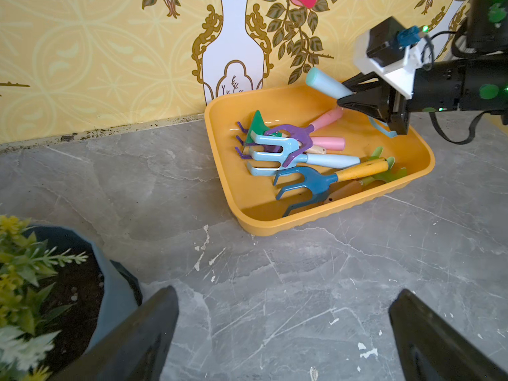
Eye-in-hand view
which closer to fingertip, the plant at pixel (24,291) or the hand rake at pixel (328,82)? the plant
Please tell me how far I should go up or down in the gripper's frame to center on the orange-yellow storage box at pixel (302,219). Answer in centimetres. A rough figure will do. down: 9 centimeters
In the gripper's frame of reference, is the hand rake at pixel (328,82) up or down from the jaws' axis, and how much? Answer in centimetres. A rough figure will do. up: 5 centimeters
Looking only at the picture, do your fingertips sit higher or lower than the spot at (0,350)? higher
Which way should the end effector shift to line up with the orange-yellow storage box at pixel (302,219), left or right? right
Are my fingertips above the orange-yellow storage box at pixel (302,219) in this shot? no
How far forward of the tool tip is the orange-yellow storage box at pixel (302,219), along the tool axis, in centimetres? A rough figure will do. ~17 centimeters
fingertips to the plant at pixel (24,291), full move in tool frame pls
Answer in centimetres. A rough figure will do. left: 16 centimeters / down: 4 centimeters / forward: 3 centimeters
